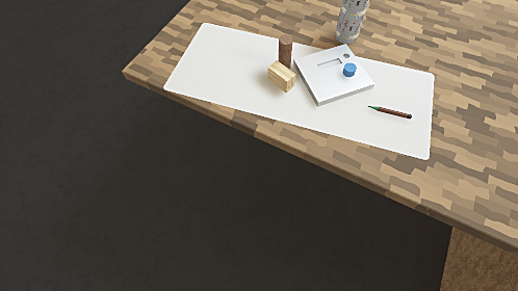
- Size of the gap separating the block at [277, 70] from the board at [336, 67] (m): 0.021
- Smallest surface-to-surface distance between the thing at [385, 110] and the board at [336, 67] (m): 0.037
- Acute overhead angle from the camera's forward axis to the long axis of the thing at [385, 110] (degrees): 68
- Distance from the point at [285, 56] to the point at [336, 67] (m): 0.116
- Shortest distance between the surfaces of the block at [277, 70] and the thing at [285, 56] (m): 0.008
